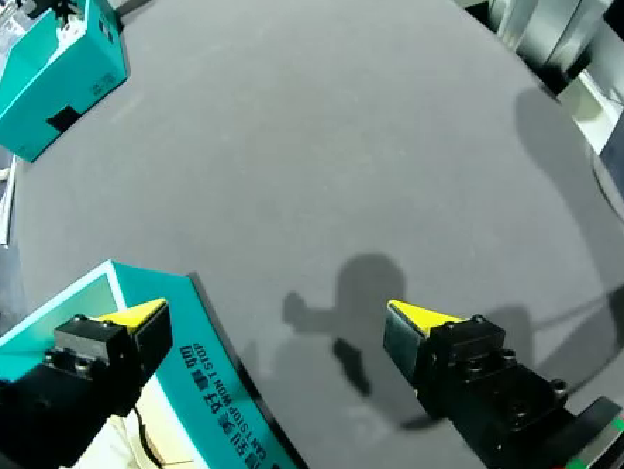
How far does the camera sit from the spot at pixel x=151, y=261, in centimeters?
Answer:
about 34 cm
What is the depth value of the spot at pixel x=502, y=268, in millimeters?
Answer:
about 300 mm
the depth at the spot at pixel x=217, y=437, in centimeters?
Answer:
about 19 cm
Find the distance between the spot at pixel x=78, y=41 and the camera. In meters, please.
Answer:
about 0.28 m
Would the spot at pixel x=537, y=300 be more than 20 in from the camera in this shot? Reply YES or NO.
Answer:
NO
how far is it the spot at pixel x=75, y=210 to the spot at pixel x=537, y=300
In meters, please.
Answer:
about 0.68 m
